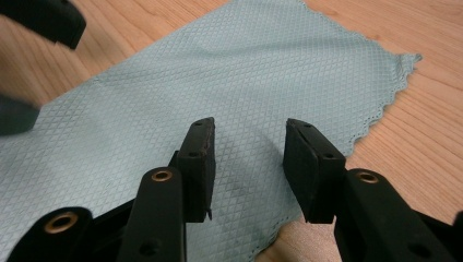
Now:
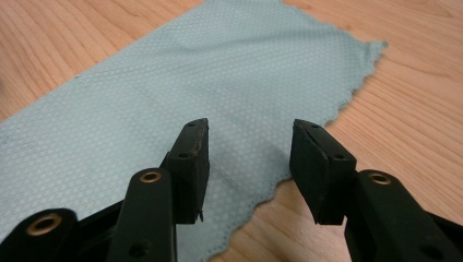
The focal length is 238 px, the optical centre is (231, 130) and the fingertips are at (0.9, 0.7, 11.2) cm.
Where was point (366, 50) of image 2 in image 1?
[398, 63]
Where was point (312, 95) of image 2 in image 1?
[340, 109]
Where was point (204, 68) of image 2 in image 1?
[226, 74]
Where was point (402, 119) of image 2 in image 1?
[436, 140]
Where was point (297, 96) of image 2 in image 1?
[324, 109]
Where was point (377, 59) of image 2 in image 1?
[409, 73]
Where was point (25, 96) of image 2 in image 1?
[39, 96]
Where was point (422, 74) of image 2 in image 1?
[457, 92]
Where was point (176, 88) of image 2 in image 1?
[196, 95]
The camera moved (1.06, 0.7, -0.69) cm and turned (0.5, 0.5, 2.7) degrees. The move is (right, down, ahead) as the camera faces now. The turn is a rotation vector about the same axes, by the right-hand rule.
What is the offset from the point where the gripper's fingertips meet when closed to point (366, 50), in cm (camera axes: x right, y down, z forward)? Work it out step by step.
Match in image 1: (398, 63)
Lens distortion: small
With the camera's turn undone = (398, 63) rotated by (-0.5, -0.5, -2.7) degrees = (391, 58)
Shift in x = 391 - 366 = 25 px
Pixels from centre = 391 - 231 = 160 px
Depth = (focal length × move right - pixels from centre × move ahead) / shift = (238 × 1.06 - 160 × (-0.69)) / 25 = (252.28 - (-110.4)) / 25 = 362.68 / 25 = 14.5 cm
Right of the camera ≈ 8.4 cm
Down from the camera ≈ -4.9 cm
From the fingertips = (right, down, depth) - fingertips = (8.4, -4.9, 14.5) - (0.9, 0.7, 11.2) = (7.5, -5.6, 3.3) cm
If I closed now, would that point be between the fingertips? no
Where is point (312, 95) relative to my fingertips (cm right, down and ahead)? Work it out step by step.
Match in image 1: (340, 109)
Lens distortion: small
With the camera's turn undone = (340, 109) rotated by (-0.5, -0.5, -2.7) degrees = (336, 106)
Shift in x = 336 - 312 = 24 px
Pixels from centre = 336 - 231 = 105 px
Depth = (focal length × move right - pixels from centre × move ahead) / shift = (238 × 1.06 - 105 × (-0.69)) / 24 = (252.28 - (-72.45)) / 24 = 324.73 / 24 = 13.5 cm
Right of the camera = (x - centre x) × depth / focal length = (312 - 231) × 13.5 / 238 = 4.6 cm
Down from the camera = (y - centre y) × depth / focal length = (95 - 130) × 13.5 / 238 = -2.0 cm
From the fingertips = (right, down, depth) - fingertips = (4.6, -2.0, 13.5) - (0.9, 0.7, 11.2) = (3.7, -2.7, 2.3) cm
If I closed now, would that point be between the fingertips? no
